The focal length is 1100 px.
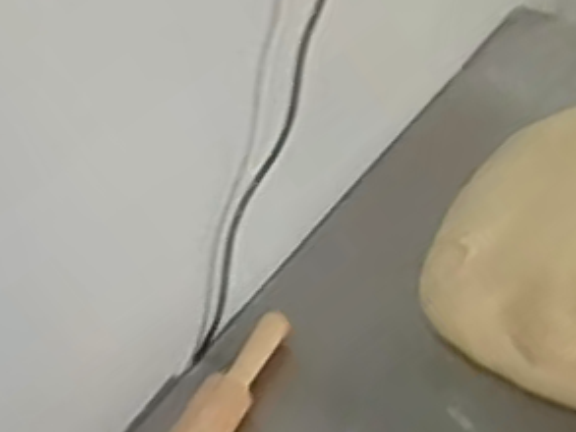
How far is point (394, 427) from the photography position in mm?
900

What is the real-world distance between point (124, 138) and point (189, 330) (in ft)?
0.607

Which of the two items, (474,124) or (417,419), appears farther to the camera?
(474,124)

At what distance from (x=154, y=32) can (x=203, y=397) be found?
0.979 ft

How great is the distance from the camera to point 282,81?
0.946 metres

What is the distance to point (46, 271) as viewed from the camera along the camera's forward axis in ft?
2.837

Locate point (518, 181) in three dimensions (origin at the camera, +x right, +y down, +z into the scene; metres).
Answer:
(0.209, -0.032, 0.989)

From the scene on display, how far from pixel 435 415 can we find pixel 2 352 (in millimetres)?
354

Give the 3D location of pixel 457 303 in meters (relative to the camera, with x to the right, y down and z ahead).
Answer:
(0.154, 0.079, 0.989)

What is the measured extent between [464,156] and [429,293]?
381mm

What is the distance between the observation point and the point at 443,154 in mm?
1353

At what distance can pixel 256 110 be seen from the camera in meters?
0.962

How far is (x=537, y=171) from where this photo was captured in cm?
98.1

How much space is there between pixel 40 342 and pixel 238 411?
172 mm

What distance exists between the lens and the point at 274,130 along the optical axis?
0.962 metres

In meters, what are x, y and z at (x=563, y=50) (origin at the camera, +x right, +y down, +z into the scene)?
(0.347, -0.209, 1.380)

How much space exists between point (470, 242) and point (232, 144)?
231 mm

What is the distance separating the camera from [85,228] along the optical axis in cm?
88.4

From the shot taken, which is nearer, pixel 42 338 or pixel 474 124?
pixel 42 338

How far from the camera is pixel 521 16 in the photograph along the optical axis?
1381 mm
